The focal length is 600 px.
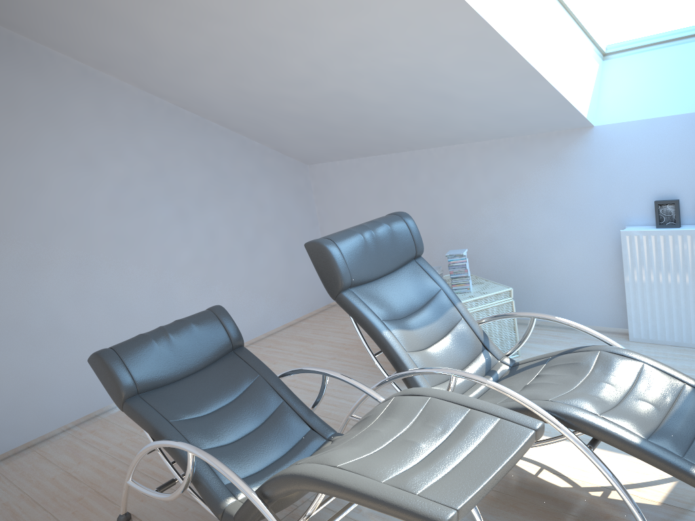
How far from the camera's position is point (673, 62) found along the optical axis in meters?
3.85

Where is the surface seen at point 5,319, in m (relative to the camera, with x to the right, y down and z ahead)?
(-2.34, 0.40, 4.12)

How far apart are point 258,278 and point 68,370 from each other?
1.85 metres

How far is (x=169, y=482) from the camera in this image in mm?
2828

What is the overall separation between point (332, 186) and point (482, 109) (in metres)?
2.14

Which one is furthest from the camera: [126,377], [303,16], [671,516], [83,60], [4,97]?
[83,60]

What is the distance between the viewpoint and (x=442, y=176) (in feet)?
16.5

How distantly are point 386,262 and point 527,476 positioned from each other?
1.28 metres

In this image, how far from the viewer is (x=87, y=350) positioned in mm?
4526

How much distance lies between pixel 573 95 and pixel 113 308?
3.66 m

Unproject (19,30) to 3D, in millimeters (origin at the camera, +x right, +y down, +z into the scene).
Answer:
(-2224, -1562, 4080)

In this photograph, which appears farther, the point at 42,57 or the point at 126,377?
the point at 42,57

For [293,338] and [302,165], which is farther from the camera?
[302,165]

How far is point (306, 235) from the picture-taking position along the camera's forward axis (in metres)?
6.11

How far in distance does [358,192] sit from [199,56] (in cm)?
215

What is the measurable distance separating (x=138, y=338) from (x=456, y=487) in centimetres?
184

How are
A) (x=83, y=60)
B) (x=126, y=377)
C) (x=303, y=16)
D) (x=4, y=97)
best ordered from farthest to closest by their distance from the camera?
(x=83, y=60) → (x=4, y=97) → (x=303, y=16) → (x=126, y=377)

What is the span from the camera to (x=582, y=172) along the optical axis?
13.9 feet

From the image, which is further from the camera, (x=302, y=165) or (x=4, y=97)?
(x=302, y=165)

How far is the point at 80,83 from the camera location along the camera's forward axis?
4454mm

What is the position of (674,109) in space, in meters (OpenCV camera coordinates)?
(2.05, -0.95, 3.77)

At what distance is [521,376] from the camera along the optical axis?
9.86ft

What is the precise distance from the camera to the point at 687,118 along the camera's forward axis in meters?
3.71
